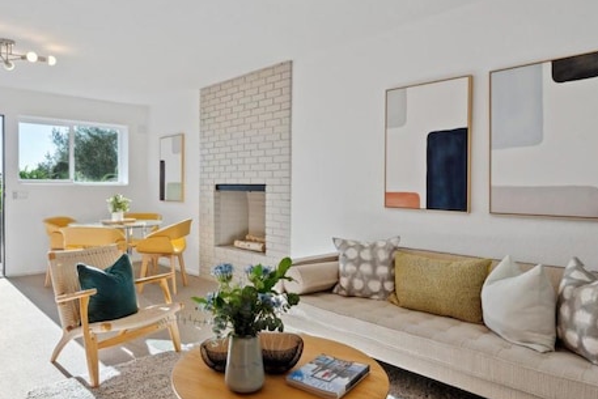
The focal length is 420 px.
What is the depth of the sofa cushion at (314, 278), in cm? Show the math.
Edge pixels: (283, 283), (338, 275)
Real size ≈ 40.8 cm
Apparent size = √((338 − 283)² + (283 − 275)²) = 56 px
Depth = focal length × real size / apparent size = 420 × 40.8 / 56 = 306.0 cm
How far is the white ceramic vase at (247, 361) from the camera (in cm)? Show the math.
Edge pixels: (244, 336), (244, 394)
Real size ≈ 22.8 cm
Apparent size = 394 − 336 = 58 px
Depth = focal length × real size / apparent size = 420 × 22.8 / 58 = 165.1 cm
